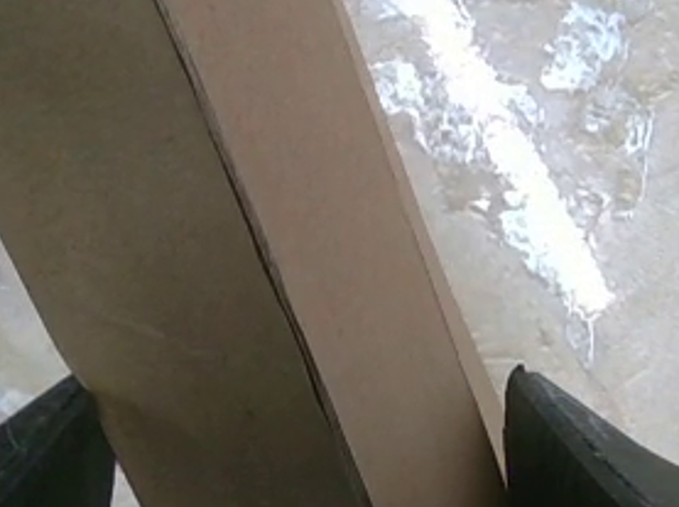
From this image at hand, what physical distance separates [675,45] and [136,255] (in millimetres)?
149

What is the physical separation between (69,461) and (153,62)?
0.162 ft

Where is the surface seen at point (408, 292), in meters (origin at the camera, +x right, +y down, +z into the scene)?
(0.009, 0.005, 0.125)

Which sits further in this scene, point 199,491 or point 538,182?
point 538,182

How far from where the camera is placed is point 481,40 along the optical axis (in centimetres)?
21.5

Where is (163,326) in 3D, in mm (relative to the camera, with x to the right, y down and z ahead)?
(-22, 9, 122)

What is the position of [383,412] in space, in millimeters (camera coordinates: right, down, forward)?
(5, 19, 113)

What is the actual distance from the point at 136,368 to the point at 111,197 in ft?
0.079

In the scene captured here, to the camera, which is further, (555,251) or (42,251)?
(555,251)

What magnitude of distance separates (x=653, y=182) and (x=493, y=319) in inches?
1.92

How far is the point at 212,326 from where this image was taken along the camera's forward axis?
0.120 m

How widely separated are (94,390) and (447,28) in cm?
12.1

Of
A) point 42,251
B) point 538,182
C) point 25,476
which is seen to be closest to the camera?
point 25,476

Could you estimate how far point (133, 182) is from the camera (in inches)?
4.54

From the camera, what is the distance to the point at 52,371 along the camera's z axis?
0.226m

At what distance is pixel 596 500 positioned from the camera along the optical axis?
3.92 inches

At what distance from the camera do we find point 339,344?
11.0cm

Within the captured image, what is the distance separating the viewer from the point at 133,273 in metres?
0.120

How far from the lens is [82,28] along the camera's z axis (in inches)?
4.29

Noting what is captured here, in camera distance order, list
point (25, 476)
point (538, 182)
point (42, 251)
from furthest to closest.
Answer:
point (538, 182), point (42, 251), point (25, 476)

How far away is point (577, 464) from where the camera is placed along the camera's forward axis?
107 millimetres

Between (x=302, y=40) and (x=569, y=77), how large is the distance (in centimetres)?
11.6
